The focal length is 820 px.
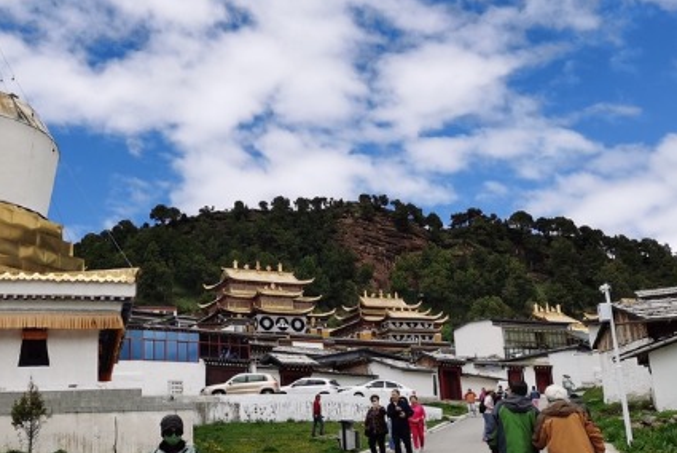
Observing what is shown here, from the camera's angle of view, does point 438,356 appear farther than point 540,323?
No

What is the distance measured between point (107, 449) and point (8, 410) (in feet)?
8.55

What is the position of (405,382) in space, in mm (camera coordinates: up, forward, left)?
(-10320, 54363, -4395)

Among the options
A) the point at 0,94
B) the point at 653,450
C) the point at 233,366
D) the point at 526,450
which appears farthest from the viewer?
the point at 233,366

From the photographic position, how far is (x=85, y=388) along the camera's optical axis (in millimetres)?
23445

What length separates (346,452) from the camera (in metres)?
22.4

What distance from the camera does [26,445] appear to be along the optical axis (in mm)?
19046

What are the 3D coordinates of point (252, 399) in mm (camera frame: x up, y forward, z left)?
(-7295, 33983, 3627)

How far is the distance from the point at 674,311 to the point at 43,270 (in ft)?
75.3

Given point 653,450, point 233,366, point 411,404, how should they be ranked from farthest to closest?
1. point 233,366
2. point 411,404
3. point 653,450

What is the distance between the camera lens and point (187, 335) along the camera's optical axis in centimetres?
4416

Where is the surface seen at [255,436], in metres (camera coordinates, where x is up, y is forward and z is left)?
(-7.03, 26.96, 2.77)

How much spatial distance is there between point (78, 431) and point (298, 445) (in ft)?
23.2

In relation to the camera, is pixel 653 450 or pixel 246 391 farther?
pixel 246 391

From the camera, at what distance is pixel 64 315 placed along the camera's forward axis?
2361 centimetres

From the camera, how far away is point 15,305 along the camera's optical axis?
23358 millimetres

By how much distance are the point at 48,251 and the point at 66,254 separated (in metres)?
0.77

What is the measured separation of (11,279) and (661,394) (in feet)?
72.2

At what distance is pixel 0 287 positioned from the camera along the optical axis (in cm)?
2319

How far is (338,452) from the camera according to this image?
22.4 meters

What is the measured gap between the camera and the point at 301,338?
241 feet

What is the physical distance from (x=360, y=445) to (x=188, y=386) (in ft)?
63.3

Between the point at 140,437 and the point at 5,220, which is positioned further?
the point at 5,220
